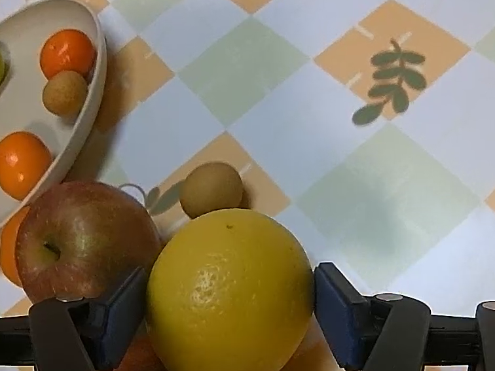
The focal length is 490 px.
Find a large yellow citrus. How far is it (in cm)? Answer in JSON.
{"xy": [230, 301], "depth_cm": 12.4}
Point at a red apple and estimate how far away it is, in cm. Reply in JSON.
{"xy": [84, 237], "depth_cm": 17.8}
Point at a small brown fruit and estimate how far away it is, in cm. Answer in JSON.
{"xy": [211, 188], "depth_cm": 20.5}
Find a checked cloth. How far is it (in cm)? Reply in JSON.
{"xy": [448, 71], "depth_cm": 20.5}
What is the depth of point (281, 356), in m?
0.130
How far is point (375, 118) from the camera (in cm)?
21.1
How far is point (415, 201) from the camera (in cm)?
18.6
